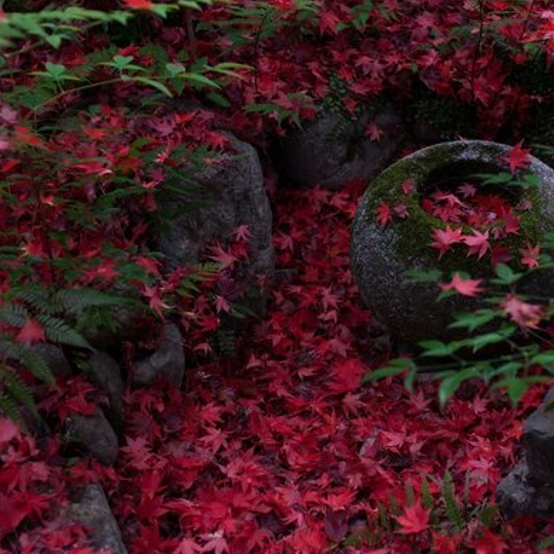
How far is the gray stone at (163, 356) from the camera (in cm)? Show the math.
Edges: (171, 322), (171, 385)
True size ≈ 27.7 cm
Size in pixels = 385 - 322 = 63 px
Focal length ≈ 830 px
Distance from the camera = focal length · true size / size in pixels = 830 · 27.7 / 63 = 364.9 cm
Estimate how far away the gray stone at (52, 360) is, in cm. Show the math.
Edges: (43, 342), (68, 376)
True size ≈ 16.1 cm
Size in pixels = √((68 - 43)² + (376 - 342)²) = 42 px
Distance from the camera = focal length · true size / size in pixels = 830 · 16.1 / 42 = 318.2 cm
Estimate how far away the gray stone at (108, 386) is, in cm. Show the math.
Edges: (89, 354), (122, 426)
True size ≈ 32.3 cm
Size in pixels = √((122 - 89)² + (426 - 354)²) = 79 px
Distance from the camera = focal length · true size / size in pixels = 830 · 32.3 / 79 = 339.4 cm
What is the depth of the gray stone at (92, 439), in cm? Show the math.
Edges: (99, 408), (99, 461)
True size ≈ 20.1 cm
Size in pixels = 461 - 408 = 53 px
Distance from the camera = focal length · true size / size in pixels = 830 · 20.1 / 53 = 314.8 cm
